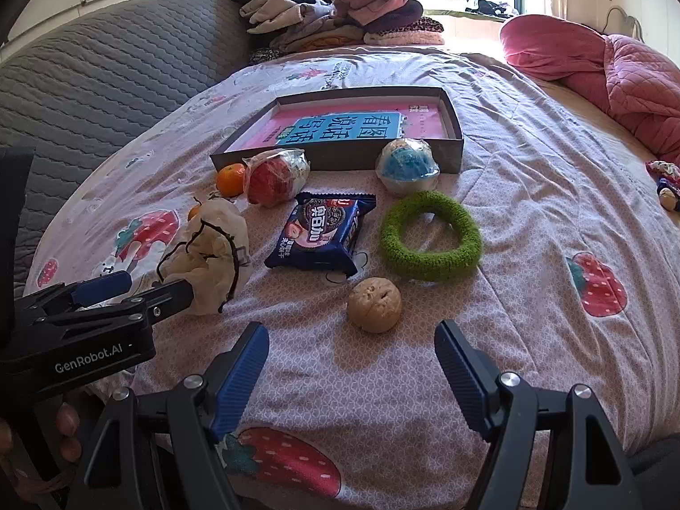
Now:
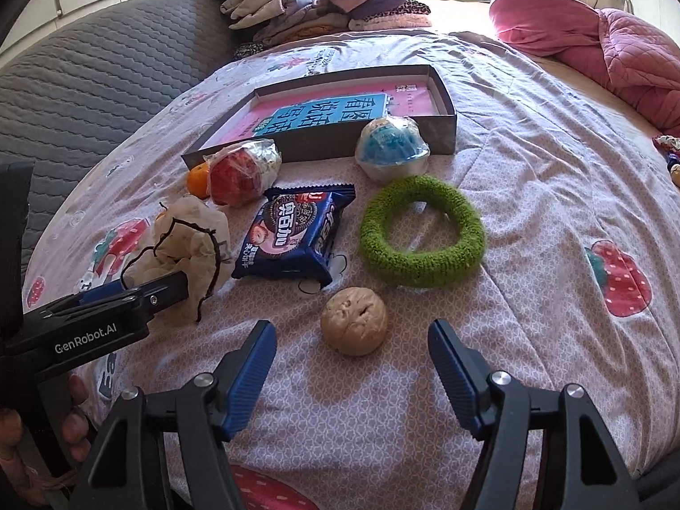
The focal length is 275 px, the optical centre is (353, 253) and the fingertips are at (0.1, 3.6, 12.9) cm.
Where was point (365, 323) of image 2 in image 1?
[385, 305]
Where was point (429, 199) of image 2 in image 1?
[437, 211]
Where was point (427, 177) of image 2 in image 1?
[437, 193]
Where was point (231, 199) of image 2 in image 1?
[265, 199]
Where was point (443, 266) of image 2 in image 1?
[448, 264]
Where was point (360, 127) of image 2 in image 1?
[381, 145]
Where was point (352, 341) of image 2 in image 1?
[374, 318]
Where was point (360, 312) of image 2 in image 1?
[382, 295]
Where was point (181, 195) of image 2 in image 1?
[208, 192]
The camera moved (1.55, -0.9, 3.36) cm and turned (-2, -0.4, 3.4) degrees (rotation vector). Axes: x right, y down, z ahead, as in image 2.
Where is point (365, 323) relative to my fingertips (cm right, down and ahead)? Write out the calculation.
In image 1: (385, 305)
Lens distortion: small
With the camera's turn undone = (385, 305) rotated by (2, 0.4, -3.4) degrees = (389, 293)
Shift in y = 293 - 323 = -30 px
Pixels from centre = 293 - 253 = 40 px
Depth = (focal length × move down - pixels from centre × move ahead) / shift = (275 × (-0.9) - 40 × 3.36) / (-30) = (-247.5 - 134.4) / (-30) = -381.9 / (-30) = 12.7 cm
Right of the camera = (x - centre x) × depth / focal length = (365 - 353) × 12.7 / 275 = 0.6 cm
Down from the camera = (y - centre y) × depth / focal length = (323 - 253) × 12.7 / 275 = 3.2 cm
From the fingertips = (right, down, depth) - fingertips = (0.6, 3.2, 12.7) - (0.1, 3.6, 12.9) = (0.5, -0.4, -0.2) cm
Is that point where the fingertips would close? yes
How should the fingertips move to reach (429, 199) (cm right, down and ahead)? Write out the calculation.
In image 1: (437, 211)
Lens distortion: small
With the camera's turn undone = (437, 211) rotated by (2, 0.4, -3.4) degrees = (437, 196)
Shift in x = 437 - 429 = 8 px, too small to triangulate
Depth by eye ≈ 17.0 cm
Right of the camera ≈ 4.9 cm
Down from the camera ≈ -3.5 cm
From the fingertips = (right, down, depth) - fingertips = (4.9, -3.5, 17.0) - (0.1, 3.6, 12.9) = (4.8, -7.1, 4.1) cm
Is that point where the fingertips would close? no
